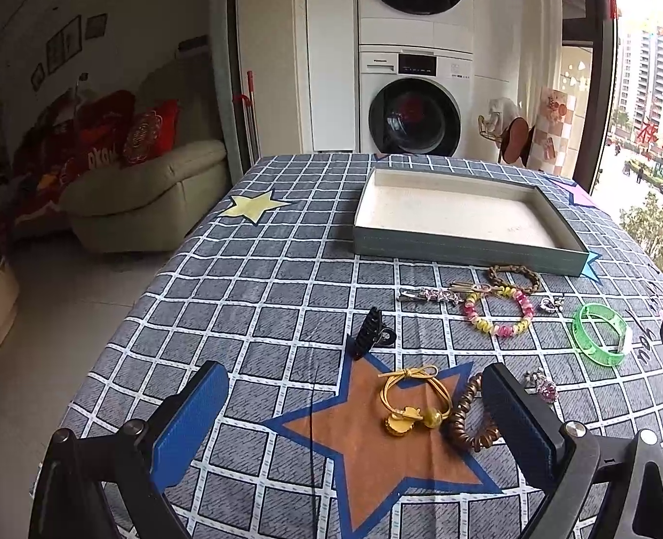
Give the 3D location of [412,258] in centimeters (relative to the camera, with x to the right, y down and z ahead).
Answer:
(8.9, -1.3, 32.4)

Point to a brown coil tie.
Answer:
(469, 419)

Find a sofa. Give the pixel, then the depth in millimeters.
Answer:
(145, 197), 1040 millimeters

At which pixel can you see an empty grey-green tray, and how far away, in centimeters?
[462,248], 30.0 centimeters

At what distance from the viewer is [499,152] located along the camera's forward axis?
4.580 feet

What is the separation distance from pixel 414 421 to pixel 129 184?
4.408ft

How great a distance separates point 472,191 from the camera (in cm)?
45.3

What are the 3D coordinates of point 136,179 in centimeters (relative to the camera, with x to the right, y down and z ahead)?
(-82.0, -37.7, 102.8)

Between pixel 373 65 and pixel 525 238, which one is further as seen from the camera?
pixel 373 65

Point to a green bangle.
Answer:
[599, 334]

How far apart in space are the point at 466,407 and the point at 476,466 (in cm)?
4.3

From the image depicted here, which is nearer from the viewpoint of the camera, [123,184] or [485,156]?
[123,184]

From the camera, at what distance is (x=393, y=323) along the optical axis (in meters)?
0.25

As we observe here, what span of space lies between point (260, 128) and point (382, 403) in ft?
4.30

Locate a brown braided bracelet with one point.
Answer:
(516,279)

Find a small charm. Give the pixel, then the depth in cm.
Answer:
(551,304), 24.6 cm

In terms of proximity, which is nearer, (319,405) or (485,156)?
(319,405)

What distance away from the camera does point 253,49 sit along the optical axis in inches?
40.17

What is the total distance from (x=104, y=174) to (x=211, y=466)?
5.220 ft

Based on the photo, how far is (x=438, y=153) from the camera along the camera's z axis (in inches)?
52.51

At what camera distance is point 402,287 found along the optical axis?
290mm

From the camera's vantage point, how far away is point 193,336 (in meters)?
0.26

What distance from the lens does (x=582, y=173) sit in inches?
38.92
